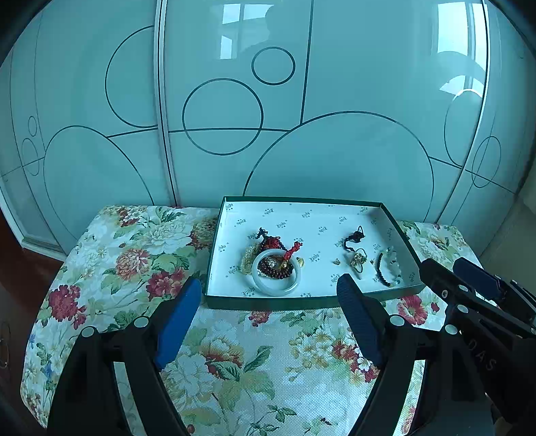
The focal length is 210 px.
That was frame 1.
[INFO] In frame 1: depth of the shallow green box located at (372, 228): 38.9 centimeters
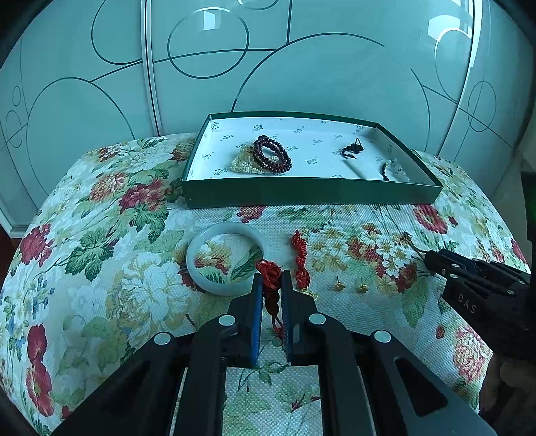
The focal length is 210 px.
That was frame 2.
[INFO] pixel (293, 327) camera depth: 7.2 centimeters
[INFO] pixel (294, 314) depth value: 7.9 centimeters
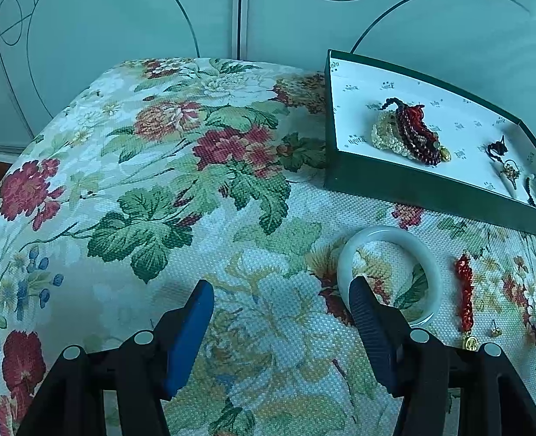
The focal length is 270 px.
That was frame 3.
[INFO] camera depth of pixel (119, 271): 14.0 centimeters
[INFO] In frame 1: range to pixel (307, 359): 19.9 centimeters
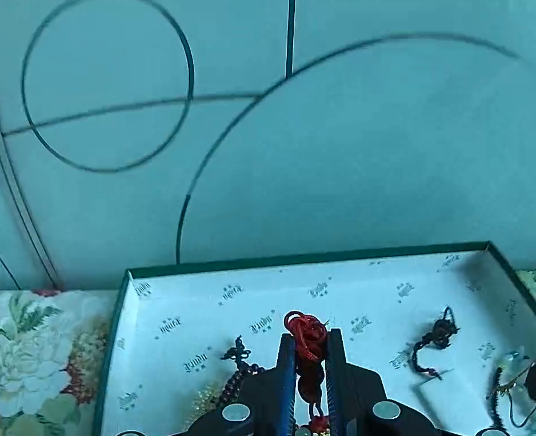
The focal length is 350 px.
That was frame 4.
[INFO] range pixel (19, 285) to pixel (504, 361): 51.3 centimeters
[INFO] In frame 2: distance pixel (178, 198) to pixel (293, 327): 20.0 centimeters
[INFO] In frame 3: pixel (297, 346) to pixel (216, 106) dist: 21.7 centimeters
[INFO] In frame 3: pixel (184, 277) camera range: 14.1 centimeters
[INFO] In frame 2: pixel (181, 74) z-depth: 30.8 centimeters
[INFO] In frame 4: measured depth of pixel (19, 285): 34.5 centimeters
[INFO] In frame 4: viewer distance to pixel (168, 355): 24.1 centimeters
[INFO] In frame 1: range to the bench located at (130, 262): 28.9 centimeters
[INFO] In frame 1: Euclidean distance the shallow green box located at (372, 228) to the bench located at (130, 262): 45.8 centimeters
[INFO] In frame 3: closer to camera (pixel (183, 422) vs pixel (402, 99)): pixel (183, 422)
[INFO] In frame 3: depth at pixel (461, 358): 6.1 centimeters
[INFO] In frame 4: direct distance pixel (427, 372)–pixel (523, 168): 22.8 centimeters
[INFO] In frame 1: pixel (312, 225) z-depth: 38.7 centimeters
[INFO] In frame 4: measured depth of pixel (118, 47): 21.8 centimeters
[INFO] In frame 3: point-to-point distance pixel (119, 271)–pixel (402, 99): 34.3 centimeters
